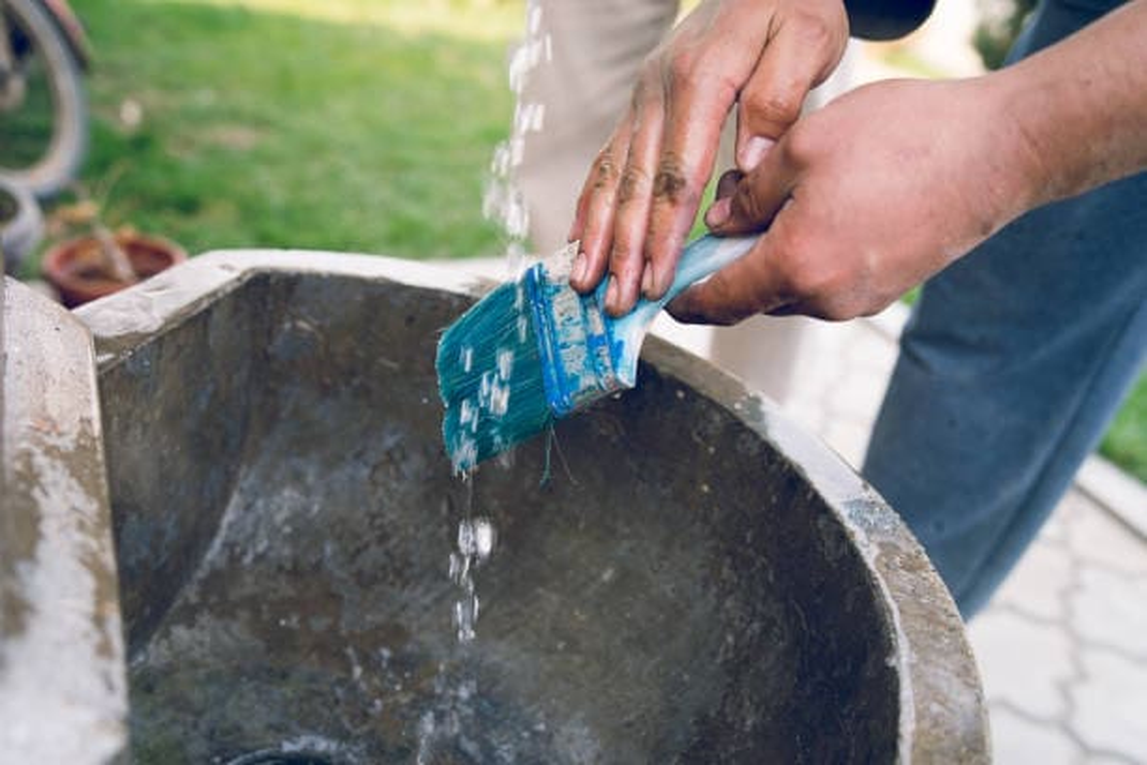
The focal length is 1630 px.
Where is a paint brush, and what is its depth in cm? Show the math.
Pixel: (548, 349)
Endpoints: (443, 420), (754, 237)
Span in the image = √((754 - 443)² + (420 - 237)²) = 361 px
Real span ≈ 14.0 cm
Depth = focal length × real span / span in the image = 1630 × 14.0 / 361 = 63.2 cm
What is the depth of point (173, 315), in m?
0.651
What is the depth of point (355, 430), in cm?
73.6
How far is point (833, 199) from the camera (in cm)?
58.3
